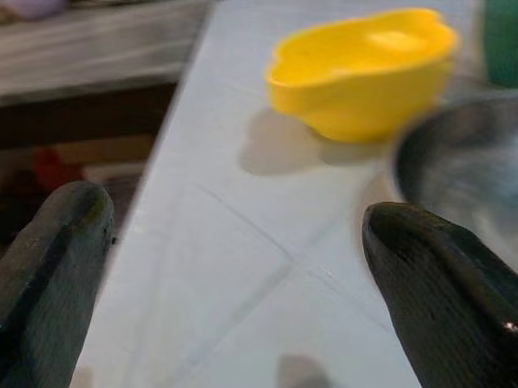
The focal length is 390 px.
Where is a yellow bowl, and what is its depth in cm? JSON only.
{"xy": [362, 59], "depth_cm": 28.5}
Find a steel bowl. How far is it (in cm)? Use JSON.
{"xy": [455, 161], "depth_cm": 20.1}
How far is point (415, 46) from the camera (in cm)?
26.8
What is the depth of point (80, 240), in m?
0.077
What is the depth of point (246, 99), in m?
0.335
